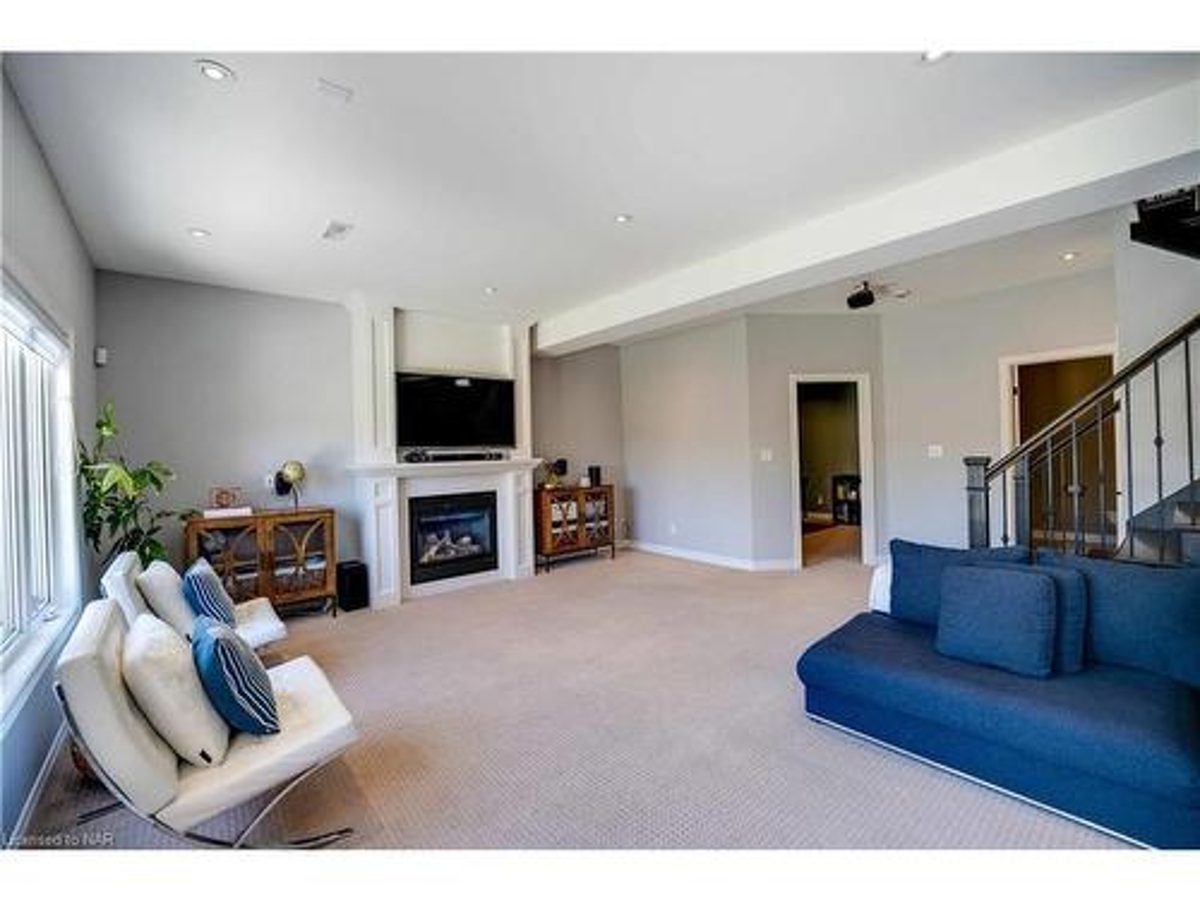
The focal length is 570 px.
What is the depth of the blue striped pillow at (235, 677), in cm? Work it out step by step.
Edge pixels: (209, 617), (258, 736)
Real size ≈ 41.4 cm
Size in the image = √((258 − 209)² + (736 − 617)²) = 129 px
Depth = focal length × real size / size in the image = 570 × 41.4 / 129 = 182.9 cm
